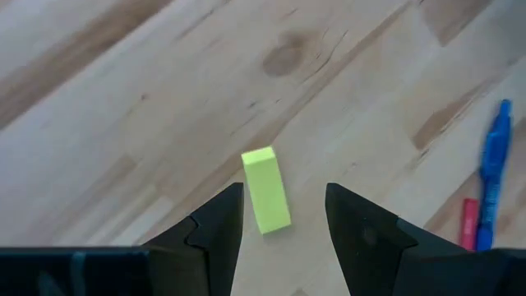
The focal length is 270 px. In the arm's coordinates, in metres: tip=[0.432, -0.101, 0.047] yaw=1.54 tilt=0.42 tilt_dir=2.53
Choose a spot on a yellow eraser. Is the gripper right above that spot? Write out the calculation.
Yellow eraser: pixel (265, 189)
Where the gripper would land: (261, 181)
Gap right in the picture ≈ 0.003 m
Gap up in the picture ≈ -0.005 m
Picture right, in the arm's axes = (cos(yaw), sin(yaw)) = (cos(1.54), sin(1.54)) = (0.031, 1.000)
Picture up, in the arm's axes = (-sin(yaw), cos(yaw)) = (-1.000, 0.031)
Move = gap right · picture right + gap up · picture up = 0.003 · (0.031, 1.000) + (-0.005) · (-1.000, 0.031) = (0.005, 0.003) m
Goal = tip + move = (0.432, -0.101) + (0.005, 0.003) = (0.437, -0.098) m
Length of the move = √(0.005² + 0.003²) = 0.006 m
Lined up (within 0.02 m)? 0.006 < 0.02, so yes
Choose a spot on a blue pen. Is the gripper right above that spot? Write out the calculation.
Blue pen: pixel (493, 176)
Where the gripper would land: (261, 181)
Gap right in the picture ≈ 0.181 m
Gap up in the picture ≈ -0.001 m
Picture right, in the arm's axes = (cos(yaw), sin(yaw)) = (cos(1.54), sin(1.54)) = (0.031, 1.000)
Picture up, in the arm's axes = (-sin(yaw), cos(yaw)) = (-1.000, 0.031)
Move = gap right · picture right + gap up · picture up = 0.181 · (0.031, 1.000) + (-0.001) · (-1.000, 0.031) = (0.007, 0.181) m
Goal = tip + move = (0.432, -0.101) + (0.007, 0.181) = (0.439, 0.080) m
Length of the move = √(0.007² + 0.181²) = 0.181 m
Lined up (within 0.02 m)? 0.181 ≥ 0.02, so no
